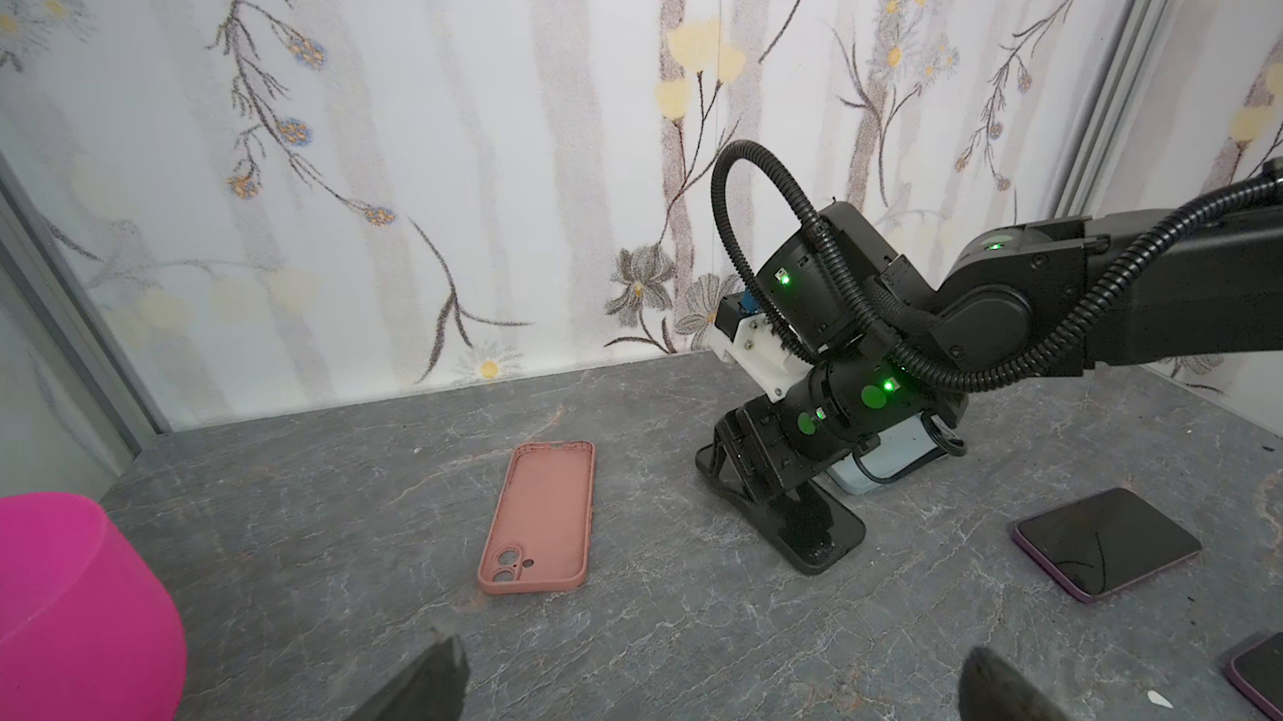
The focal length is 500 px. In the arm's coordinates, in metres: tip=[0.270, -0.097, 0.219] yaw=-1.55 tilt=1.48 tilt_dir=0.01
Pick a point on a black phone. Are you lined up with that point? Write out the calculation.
Black phone: at (818, 532)
Spot straight below the gripper: below the image
Offset right in the image: about 0.102 m
Offset up in the image: about 0.224 m
Image right, in the arm's axes = (cos(yaw), sin(yaw)) = (cos(-1.55), sin(-1.55)) = (0.021, -1.000)
Image up, in the arm's axes = (-sin(yaw), cos(yaw)) = (1.000, 0.021)
Move = offset right * image right + offset up * image up = 0.102 * (0.021, -1.000) + 0.224 * (1.000, 0.021) = (0.226, -0.097) m
New position = tip + move = (0.270, -0.097) + (0.226, -0.097) = (0.496, -0.194) m
Length of the move = sqrt(0.226^2 + (-0.097)^2) = 0.246 m
Lined up (within 0.02 m)? 0.246 >= 0.02, so no
